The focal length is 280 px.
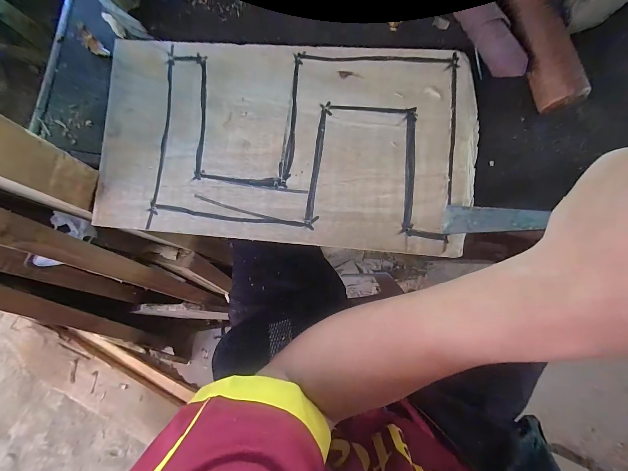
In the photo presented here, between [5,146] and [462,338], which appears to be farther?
[5,146]

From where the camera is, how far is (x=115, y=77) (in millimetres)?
263

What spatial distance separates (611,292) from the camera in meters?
0.11

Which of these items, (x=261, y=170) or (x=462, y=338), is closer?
(x=462, y=338)

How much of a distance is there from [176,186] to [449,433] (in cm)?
41.4

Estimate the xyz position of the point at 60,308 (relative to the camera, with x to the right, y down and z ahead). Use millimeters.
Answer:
(-562, 163, 617)

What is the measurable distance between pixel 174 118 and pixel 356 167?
0.570 ft

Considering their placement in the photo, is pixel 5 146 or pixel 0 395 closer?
pixel 5 146

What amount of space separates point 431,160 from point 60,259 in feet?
1.56

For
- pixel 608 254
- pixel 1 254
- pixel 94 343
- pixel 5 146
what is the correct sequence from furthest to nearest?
pixel 94 343 → pixel 1 254 → pixel 5 146 → pixel 608 254

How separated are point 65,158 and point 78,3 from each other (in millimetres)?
190

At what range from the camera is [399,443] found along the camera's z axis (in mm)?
235

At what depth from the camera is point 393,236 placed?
0.762 ft

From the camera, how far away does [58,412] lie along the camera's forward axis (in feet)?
3.15

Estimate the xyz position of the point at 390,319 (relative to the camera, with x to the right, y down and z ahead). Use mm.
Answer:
(49, 55, 181)

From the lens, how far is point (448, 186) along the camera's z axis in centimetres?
23.3

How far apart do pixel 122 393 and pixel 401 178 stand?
111.8 centimetres

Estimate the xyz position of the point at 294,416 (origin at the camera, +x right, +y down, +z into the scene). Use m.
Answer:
(-0.013, 0.120, 0.185)

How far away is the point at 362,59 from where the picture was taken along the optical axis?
245 millimetres

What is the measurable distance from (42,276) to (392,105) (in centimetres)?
70.7

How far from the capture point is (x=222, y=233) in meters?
0.25

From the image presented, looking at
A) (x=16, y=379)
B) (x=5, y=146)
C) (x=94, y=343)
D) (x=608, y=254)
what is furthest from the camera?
(x=16, y=379)

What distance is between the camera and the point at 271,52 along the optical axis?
0.25m
